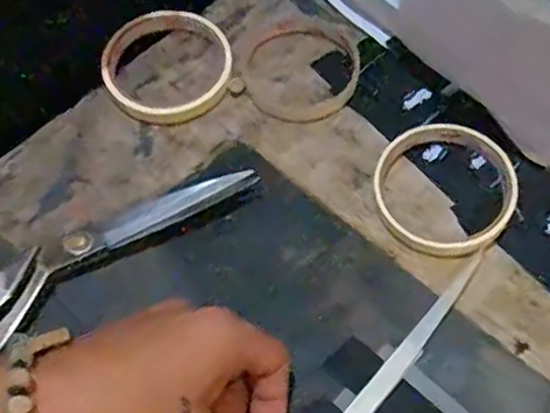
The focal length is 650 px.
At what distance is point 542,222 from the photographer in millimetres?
391

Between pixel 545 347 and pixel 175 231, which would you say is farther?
pixel 175 231

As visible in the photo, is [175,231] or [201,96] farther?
[201,96]

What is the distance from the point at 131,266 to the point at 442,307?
0.599ft

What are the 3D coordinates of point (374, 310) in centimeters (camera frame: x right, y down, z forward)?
(5.7, 6.0, 37.1)

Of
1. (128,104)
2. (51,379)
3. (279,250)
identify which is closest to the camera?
(51,379)

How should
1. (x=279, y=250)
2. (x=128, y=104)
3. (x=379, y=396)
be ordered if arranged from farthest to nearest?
(x=128, y=104), (x=279, y=250), (x=379, y=396)

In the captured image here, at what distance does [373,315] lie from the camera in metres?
0.370

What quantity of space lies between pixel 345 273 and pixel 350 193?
57mm

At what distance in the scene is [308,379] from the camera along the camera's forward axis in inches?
13.82

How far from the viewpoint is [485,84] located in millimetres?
417

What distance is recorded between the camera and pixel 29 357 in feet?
0.827

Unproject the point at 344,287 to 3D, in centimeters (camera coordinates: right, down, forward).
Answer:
(4.1, 4.7, 37.9)

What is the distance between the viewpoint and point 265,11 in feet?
1.611

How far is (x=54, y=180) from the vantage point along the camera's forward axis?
0.424m

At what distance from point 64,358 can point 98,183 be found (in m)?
0.179

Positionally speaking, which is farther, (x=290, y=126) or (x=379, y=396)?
(x=290, y=126)

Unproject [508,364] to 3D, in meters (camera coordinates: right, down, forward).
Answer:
(0.128, 0.086, 0.351)

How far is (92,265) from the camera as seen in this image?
38.4 centimetres

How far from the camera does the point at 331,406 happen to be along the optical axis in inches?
13.55

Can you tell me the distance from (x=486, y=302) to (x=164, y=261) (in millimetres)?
189

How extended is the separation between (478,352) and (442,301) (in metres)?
0.034

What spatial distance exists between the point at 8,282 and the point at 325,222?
18.8 centimetres
